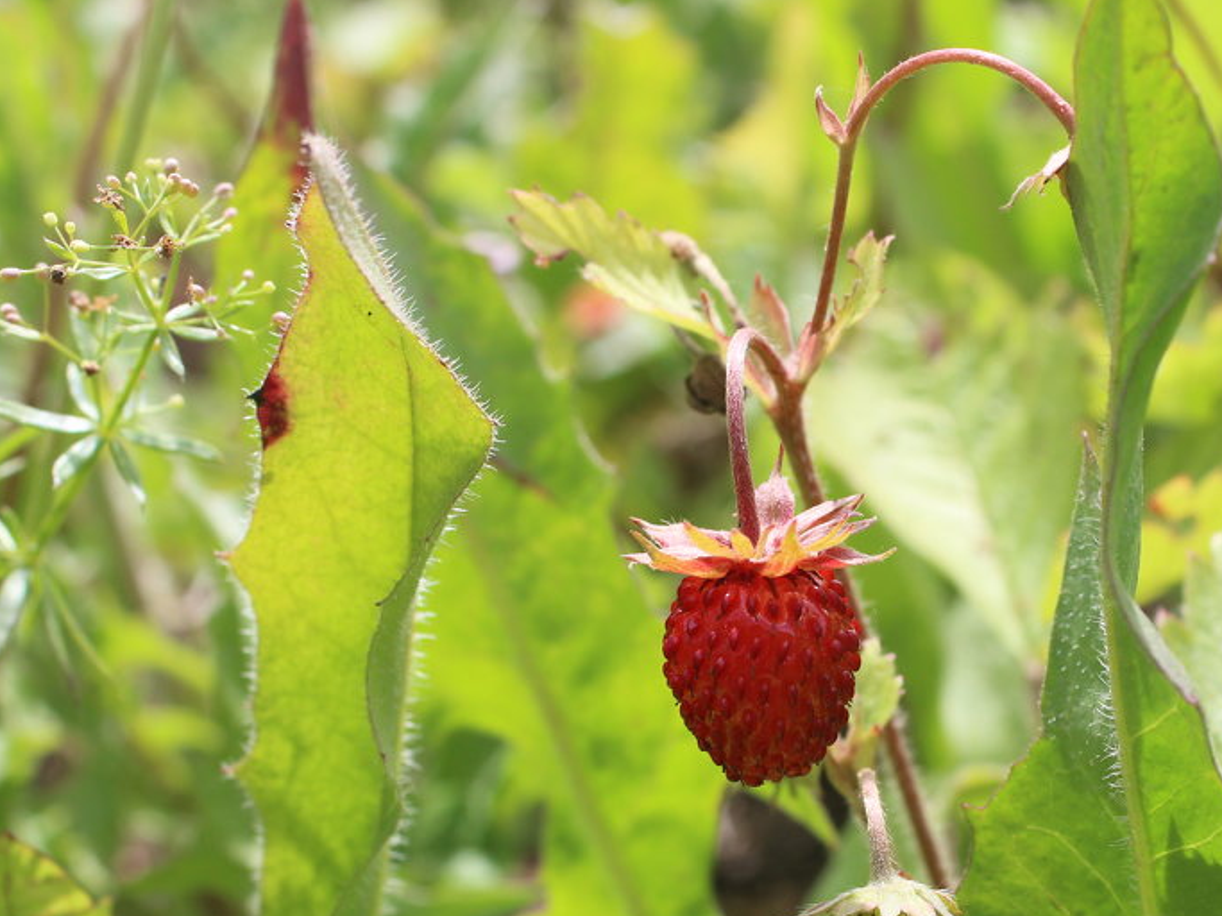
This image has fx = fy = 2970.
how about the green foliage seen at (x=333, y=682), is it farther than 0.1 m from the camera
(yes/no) yes
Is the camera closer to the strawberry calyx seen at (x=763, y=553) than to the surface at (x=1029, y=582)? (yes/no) yes
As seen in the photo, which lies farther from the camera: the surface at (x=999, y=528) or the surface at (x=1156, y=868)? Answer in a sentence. Ranking the surface at (x=999, y=528) and the surface at (x=1156, y=868) by depth, the farther comes out as the surface at (x=999, y=528).
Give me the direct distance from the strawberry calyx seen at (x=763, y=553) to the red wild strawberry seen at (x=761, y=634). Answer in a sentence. The actual distance between the strawberry calyx seen at (x=763, y=553) and the red wild strawberry seen at (x=761, y=634) is close to 0.005 m.
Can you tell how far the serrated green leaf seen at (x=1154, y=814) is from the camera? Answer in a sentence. The range from the camera to the serrated green leaf seen at (x=1154, y=814) is 0.170 m.
